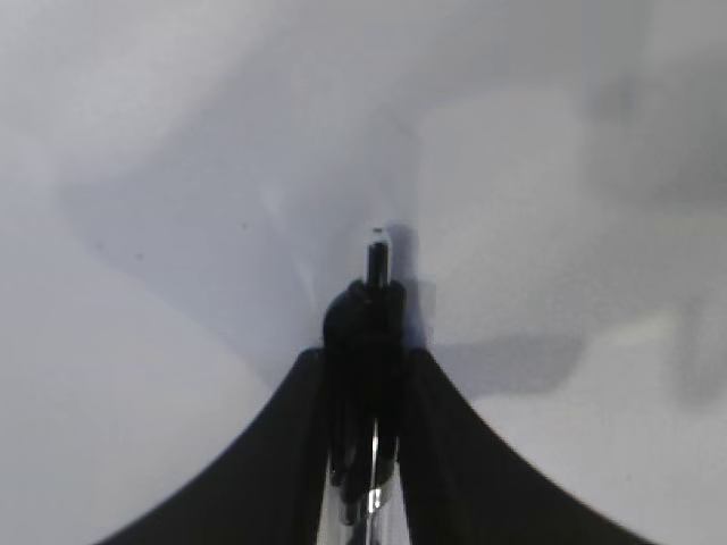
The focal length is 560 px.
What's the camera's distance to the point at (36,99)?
10.0 centimeters.
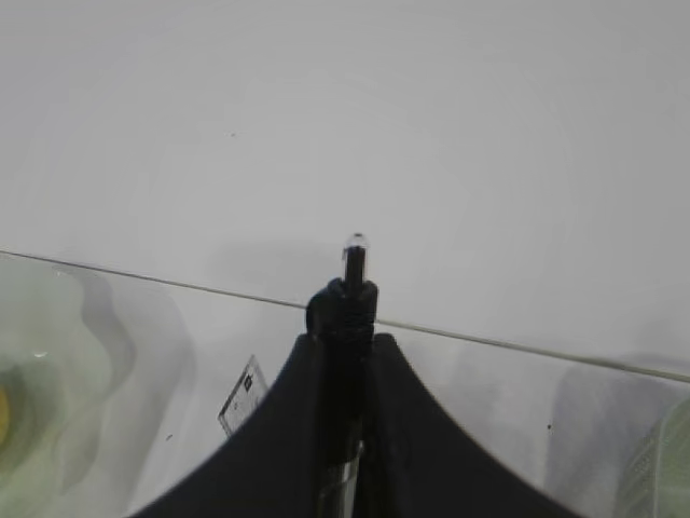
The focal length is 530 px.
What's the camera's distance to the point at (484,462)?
7.1 centimeters.
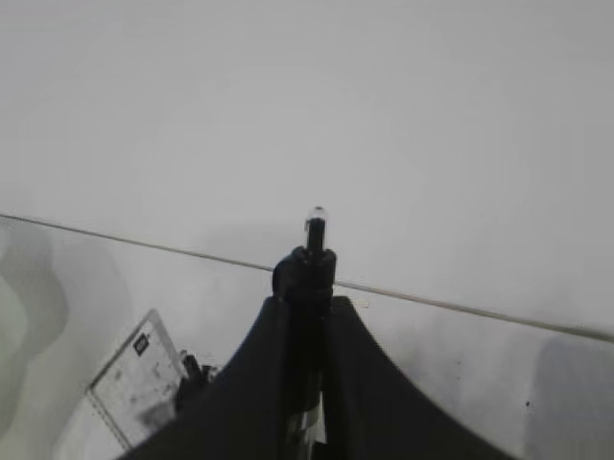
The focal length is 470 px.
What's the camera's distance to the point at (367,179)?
37.1 centimeters.
